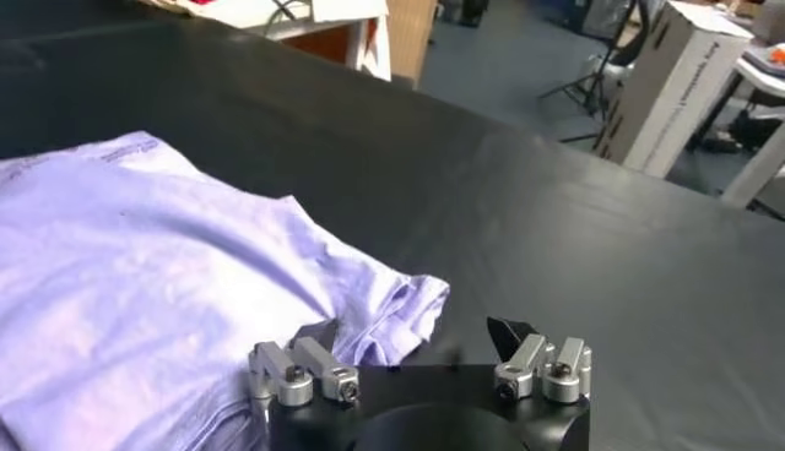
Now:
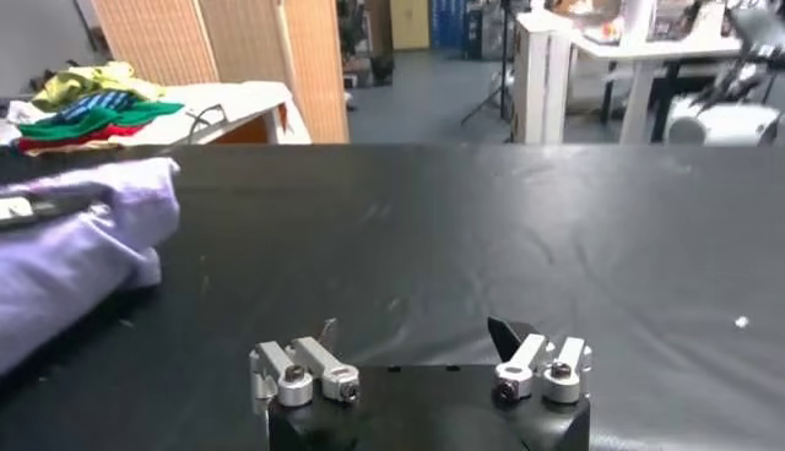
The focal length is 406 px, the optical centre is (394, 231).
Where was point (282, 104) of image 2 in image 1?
[374, 19]
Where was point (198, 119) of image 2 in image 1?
[281, 8]
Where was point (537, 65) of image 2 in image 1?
[686, 71]
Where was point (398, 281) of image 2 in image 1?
hidden
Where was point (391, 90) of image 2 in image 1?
[476, 34]
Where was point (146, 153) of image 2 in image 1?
[217, 34]
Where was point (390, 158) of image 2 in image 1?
[516, 148]
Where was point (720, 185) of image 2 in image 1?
out of view
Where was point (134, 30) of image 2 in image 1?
out of view
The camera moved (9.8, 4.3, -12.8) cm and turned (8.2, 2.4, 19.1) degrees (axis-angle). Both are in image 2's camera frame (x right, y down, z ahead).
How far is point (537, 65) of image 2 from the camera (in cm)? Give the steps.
Same point in image 1: (686, 71)
Lens distortion: small
With the camera's turn undone = (686, 71) rotated by (-8.2, -2.4, -19.1) degrees = (593, 62)
Shift in x = 593 - 537 = 56 px
Pixels from centre = 593 - 394 = 199 px
Depth = (focal length × move right - pixels from centre × move ahead) / shift = (406 × 9.8 - 199 × (-12.8)) / 56 = (3978.8 - (-2547.2)) / 56 = 6526 / 56 = 116.5 cm
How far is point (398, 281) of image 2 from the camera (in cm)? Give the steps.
Same point in image 1: hidden, so can't triangulate
Depth by eye ≈ 35.4 cm
